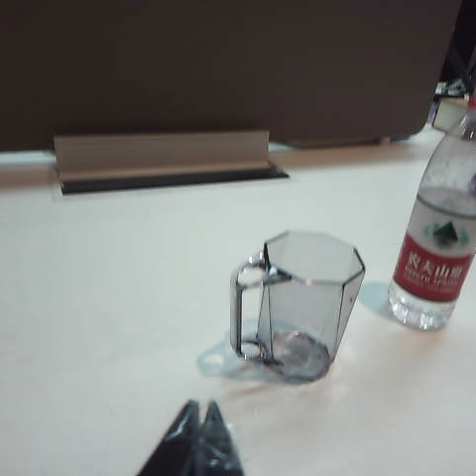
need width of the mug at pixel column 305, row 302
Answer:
9.8 cm.
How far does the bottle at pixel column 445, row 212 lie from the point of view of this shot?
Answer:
39.2 cm.
